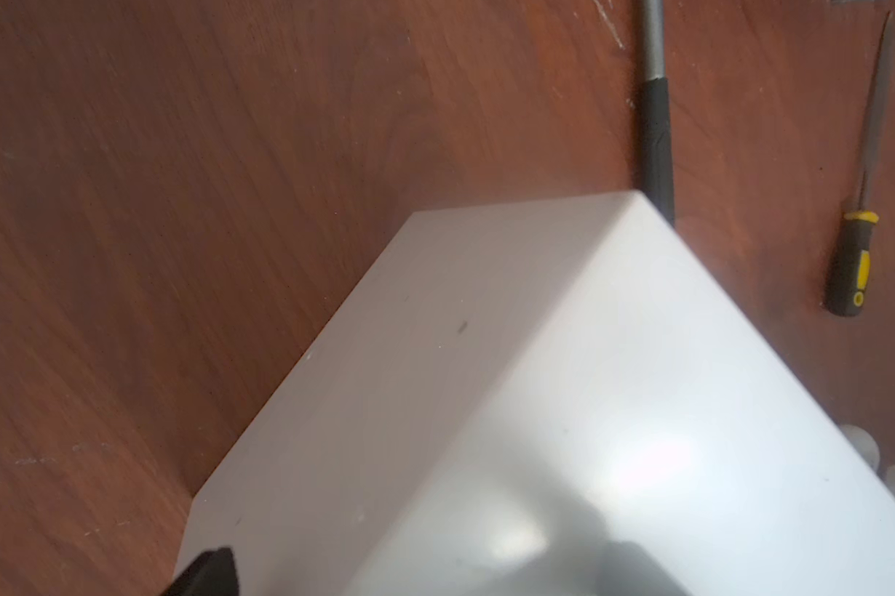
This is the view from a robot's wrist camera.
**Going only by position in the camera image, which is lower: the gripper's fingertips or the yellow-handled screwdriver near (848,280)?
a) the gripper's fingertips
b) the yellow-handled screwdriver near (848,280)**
a

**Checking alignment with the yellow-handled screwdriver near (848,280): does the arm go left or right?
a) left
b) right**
b

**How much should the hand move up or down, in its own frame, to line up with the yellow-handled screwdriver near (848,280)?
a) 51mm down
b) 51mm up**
a

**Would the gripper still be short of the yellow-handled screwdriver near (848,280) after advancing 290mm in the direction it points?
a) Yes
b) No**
b

